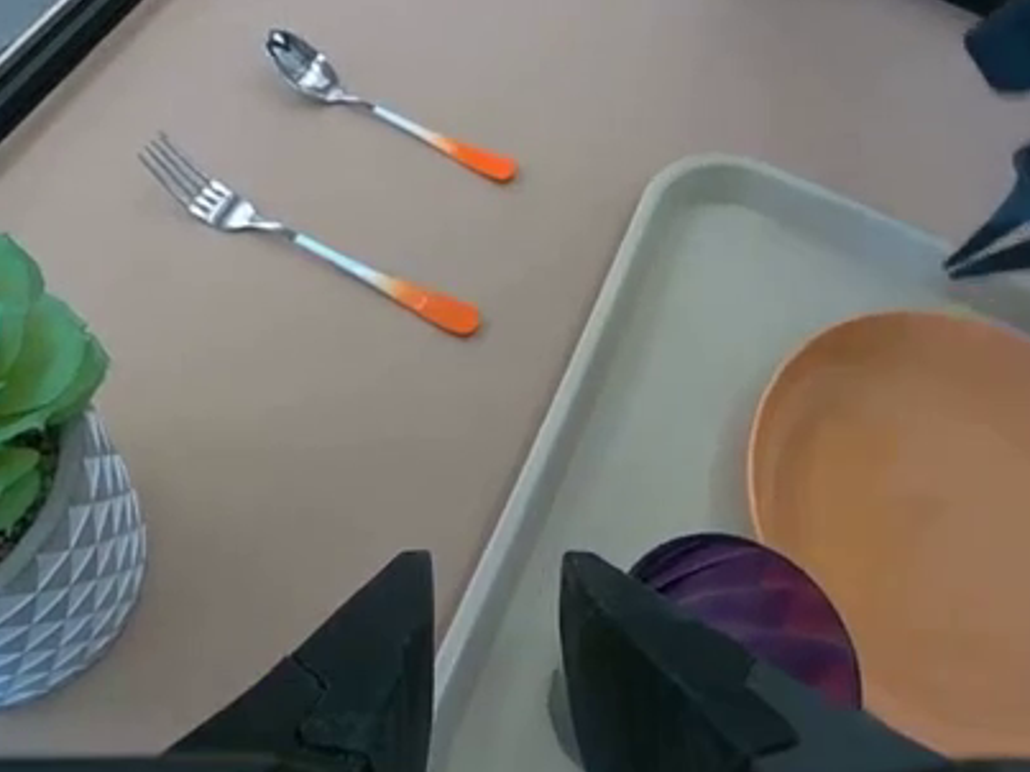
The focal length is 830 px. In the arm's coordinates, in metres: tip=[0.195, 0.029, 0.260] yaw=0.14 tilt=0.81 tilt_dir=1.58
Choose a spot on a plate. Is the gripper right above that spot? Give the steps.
Plate: at (982, 502)
Where the gripper would land: (365, 765)
Gap right in the image ≈ 0.320 m
Gap up in the image ≈ 0.129 m
Image right, in the arm's axes = (cos(yaw), sin(yaw)) = (cos(0.14), sin(0.14)) = (0.990, 0.140)
Image up, in the arm's axes = (-sin(yaw), cos(yaw)) = (-0.140, 0.990)
Move = gap right × image right + gap up × image up = 0.320 × (0.990, 0.140) + 0.129 × (-0.140, 0.990) = (0.299, 0.173) m
Goal = tip + move = (0.195, 0.029) + (0.299, 0.173) = (0.494, 0.202) m
Distance to move = √(0.299² + 0.173²) = 0.345 m
Lined up (within 0.02 m)? 0.345 ≥ 0.02, so no
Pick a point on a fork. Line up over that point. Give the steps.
Fork: at (208, 200)
Where the gripper would land: (365, 765)
Gap right in the image ≈ -0.097 m
Gap up in the image ≈ 0.299 m
Image right, in the arm's axes = (cos(yaw), sin(yaw)) = (cos(0.14), sin(0.14)) = (0.990, 0.140)
Image up, in the arm's axes = (-sin(yaw), cos(yaw)) = (-0.140, 0.990)
Move = gap right × image right + gap up × image up = -0.097 × (0.990, 0.140) + 0.299 × (-0.140, 0.990) = (-0.138, 0.282) m
Goal = tip + move = (0.195, 0.029) + (-0.138, 0.282) = (0.057, 0.311) m
Distance to move = √((-0.138)² + 0.282²) = 0.314 m
Lined up already (within 0.02 m)? 0.314 ≥ 0.02, so no
